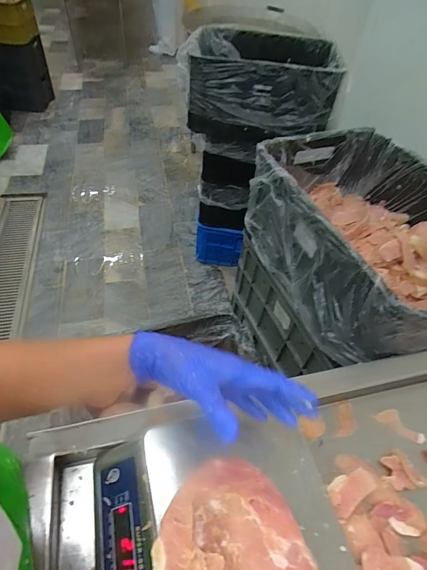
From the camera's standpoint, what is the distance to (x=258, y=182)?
0.766 m

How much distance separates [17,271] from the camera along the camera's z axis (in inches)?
70.03

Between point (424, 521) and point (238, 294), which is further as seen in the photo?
point (238, 294)

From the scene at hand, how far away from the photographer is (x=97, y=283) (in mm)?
1713

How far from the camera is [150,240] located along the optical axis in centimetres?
187.5

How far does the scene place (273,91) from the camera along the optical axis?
1076 mm

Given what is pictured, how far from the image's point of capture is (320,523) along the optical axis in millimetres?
363

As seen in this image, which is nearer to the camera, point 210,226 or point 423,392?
point 423,392

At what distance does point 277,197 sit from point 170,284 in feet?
3.454

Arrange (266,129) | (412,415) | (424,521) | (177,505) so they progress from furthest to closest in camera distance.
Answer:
(266,129) > (412,415) > (424,521) > (177,505)

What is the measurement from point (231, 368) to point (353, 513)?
0.282m

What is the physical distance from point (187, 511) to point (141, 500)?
10.5 cm

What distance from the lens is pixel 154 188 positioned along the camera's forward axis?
2.228m

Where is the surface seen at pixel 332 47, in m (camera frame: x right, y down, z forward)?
(0.417, -0.834, 1.187)

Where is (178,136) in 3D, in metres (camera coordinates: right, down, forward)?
(-0.273, -1.161, 2.630)

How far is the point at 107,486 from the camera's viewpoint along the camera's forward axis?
0.416m

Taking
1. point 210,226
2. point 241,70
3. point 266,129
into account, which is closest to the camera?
point 241,70

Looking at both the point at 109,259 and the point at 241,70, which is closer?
the point at 241,70

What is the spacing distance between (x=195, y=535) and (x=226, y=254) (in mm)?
1470

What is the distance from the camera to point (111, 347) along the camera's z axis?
363 mm

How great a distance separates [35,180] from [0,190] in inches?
9.15

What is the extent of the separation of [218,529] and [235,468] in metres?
0.048

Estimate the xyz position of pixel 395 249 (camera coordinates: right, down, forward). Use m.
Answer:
(0.357, -0.071, 0.675)
